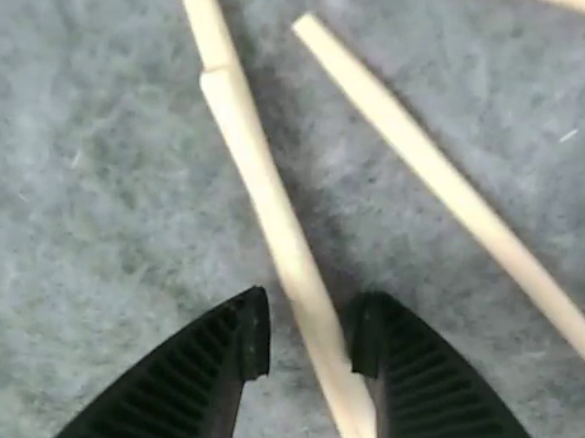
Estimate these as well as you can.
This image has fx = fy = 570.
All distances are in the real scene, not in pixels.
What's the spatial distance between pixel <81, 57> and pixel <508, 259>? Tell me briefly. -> About 3.8 inches.
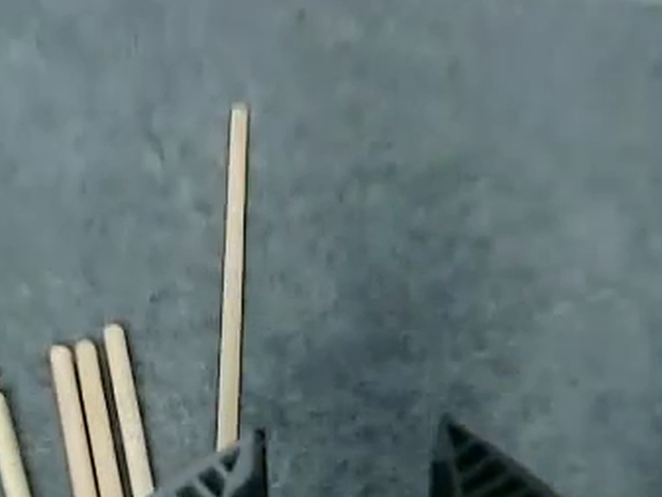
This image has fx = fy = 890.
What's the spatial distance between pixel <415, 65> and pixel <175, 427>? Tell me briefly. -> About 5.1 inches.
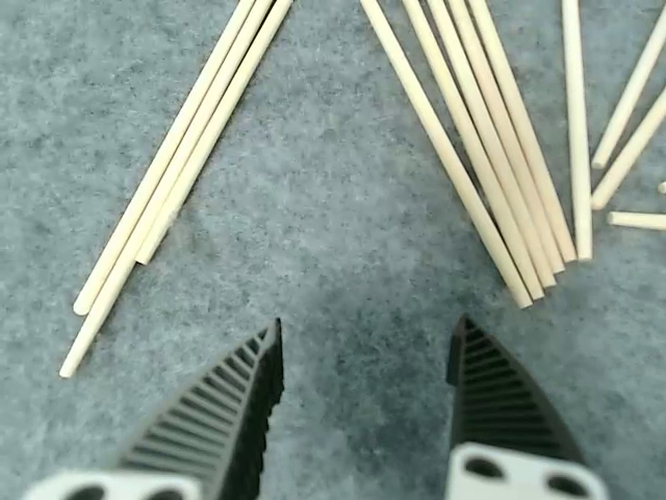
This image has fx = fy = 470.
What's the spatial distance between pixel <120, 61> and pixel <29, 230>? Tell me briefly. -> About 2.8 inches.
